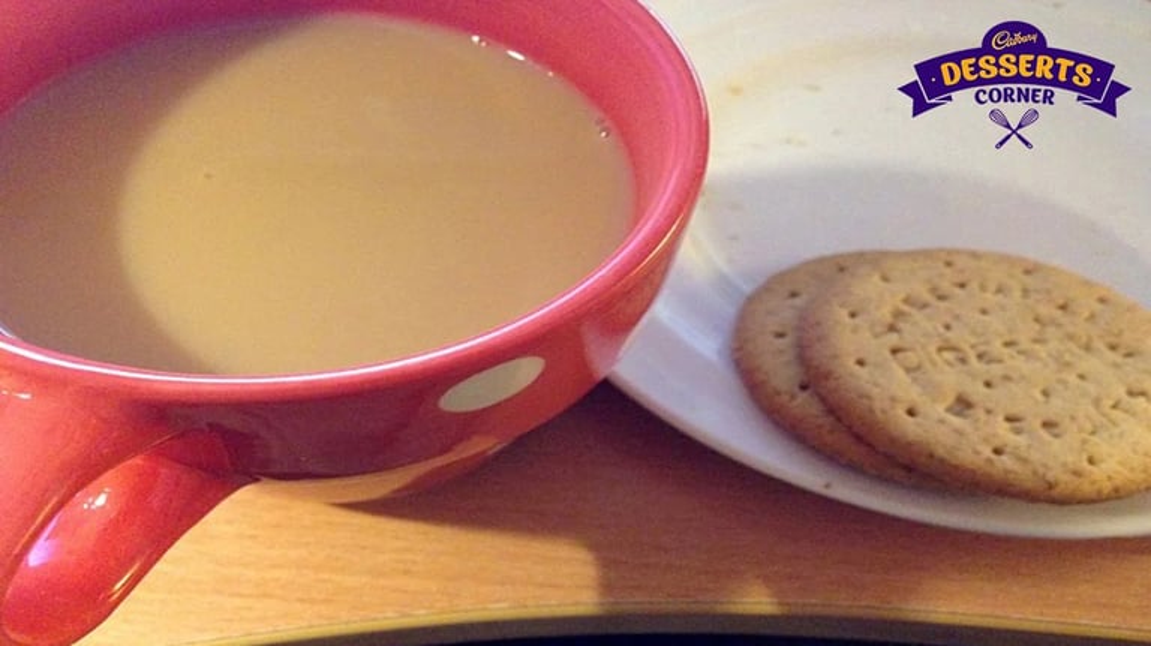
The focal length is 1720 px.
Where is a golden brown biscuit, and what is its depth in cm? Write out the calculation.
Pixel: (789, 375)
Endpoints: (768, 279), (840, 462)
Span in pixels = sqrt((840 - 768)^2 + (462 - 279)^2) = 197 px
Physical span ≈ 3.7 cm
Depth = focal length * physical span / span in pixels = 1720 * 3.7 / 197 = 32.3 cm
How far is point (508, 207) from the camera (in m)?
0.30
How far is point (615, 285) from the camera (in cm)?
25.1
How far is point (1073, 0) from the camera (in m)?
0.41
